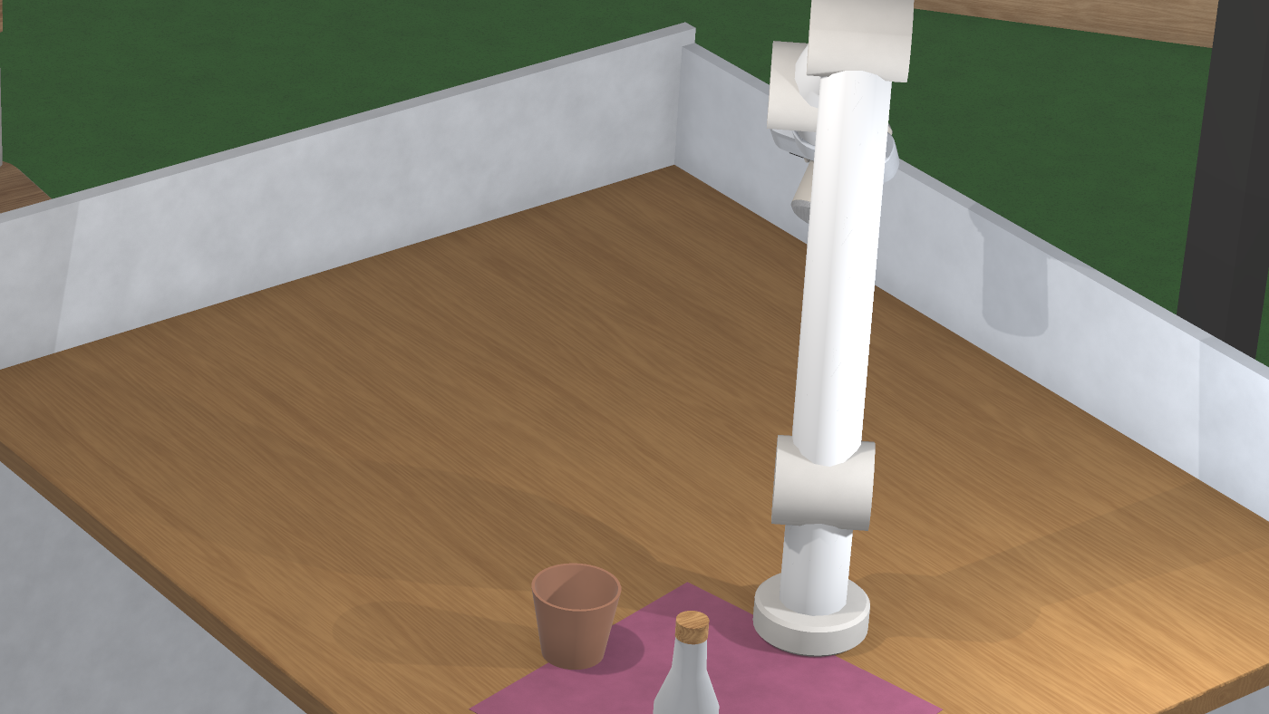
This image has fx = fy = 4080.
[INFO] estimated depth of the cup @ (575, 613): 13.0 feet
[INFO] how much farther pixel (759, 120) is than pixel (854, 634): 2.6 feet
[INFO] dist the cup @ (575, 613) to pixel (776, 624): 0.7 feet
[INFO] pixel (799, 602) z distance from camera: 13.3 feet
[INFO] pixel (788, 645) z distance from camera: 13.3 feet
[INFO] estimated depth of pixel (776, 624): 13.3 feet
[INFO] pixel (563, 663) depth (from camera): 13.2 feet
